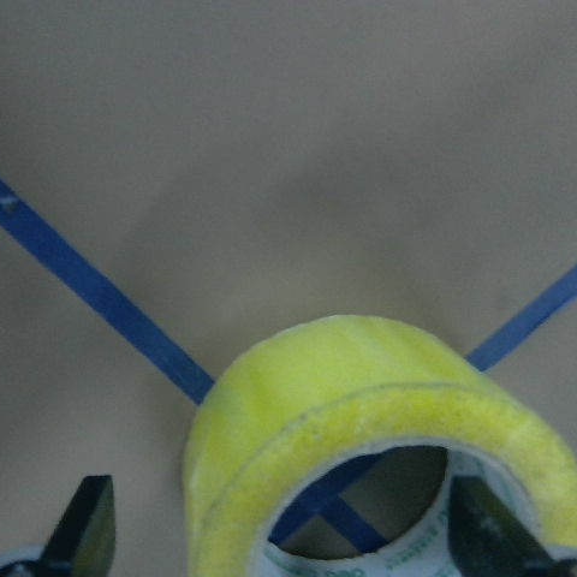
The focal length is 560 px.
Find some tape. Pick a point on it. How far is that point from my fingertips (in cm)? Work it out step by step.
Where the fingertips would meet: pixel (277, 490), depth ≈ 16.0 cm
Tape: pixel (335, 390), depth ≈ 14.3 cm
Forward = object depth − fingertip depth = 14.3 − 16.0 = -1.7 cm
Right of the fingertips ≈ 1.4 cm
Down from the fingertips ≈ -3.2 cm
Total distance = √(forward² + right² + down²) = √((-1.7)² + 1.4² + (-3.2)²) = 3.9 cm
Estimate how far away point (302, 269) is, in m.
0.175
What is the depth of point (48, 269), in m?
0.167
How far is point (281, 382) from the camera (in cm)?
15.6
